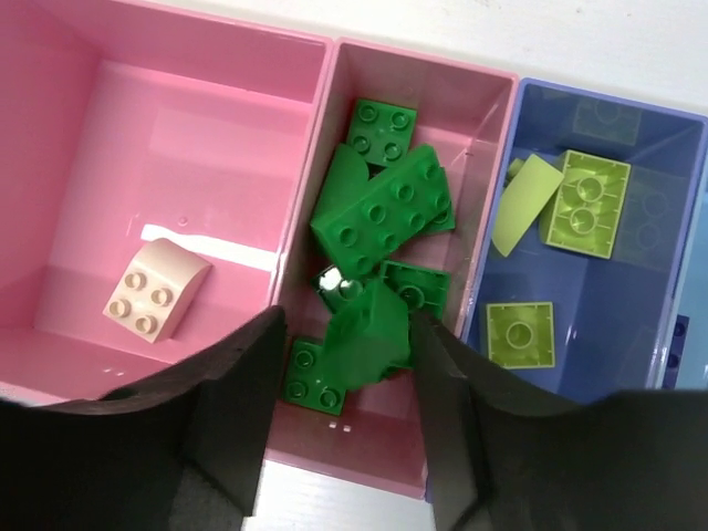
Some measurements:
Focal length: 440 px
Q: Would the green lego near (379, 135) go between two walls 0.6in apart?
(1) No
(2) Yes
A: 1
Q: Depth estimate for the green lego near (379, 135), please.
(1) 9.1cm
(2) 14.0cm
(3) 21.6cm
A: 3
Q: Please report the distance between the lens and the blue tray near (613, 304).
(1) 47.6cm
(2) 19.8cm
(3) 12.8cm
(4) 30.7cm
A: 2
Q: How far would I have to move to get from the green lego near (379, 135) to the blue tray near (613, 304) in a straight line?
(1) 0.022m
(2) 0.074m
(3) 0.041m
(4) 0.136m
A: 4
